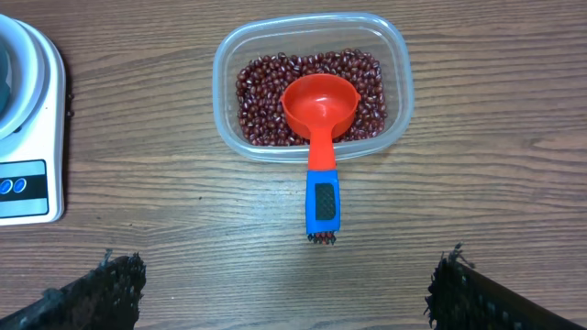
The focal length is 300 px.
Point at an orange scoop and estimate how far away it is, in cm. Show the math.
Position in the image: (321, 97)
Endpoints: (283, 107), (345, 131)
Apparent span = √((345 − 283)² + (131 − 107)²) = 66 px
Physical span ≈ 5.8 cm
Depth = focal length × physical span / apparent span = 300 × 5.8 / 66 = 26.4 cm
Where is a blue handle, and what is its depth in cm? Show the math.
Position in the image: (323, 193)
Endpoints: (322, 170), (322, 231)
Apparent span = 231 − 170 = 61 px
Physical span ≈ 4.3 cm
Depth = focal length × physical span / apparent span = 300 × 4.3 / 61 = 21.1 cm
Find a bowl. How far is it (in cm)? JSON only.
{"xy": [304, 35], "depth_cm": 25.6}
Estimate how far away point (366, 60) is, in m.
0.27
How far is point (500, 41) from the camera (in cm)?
30.8
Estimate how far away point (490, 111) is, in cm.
29.8
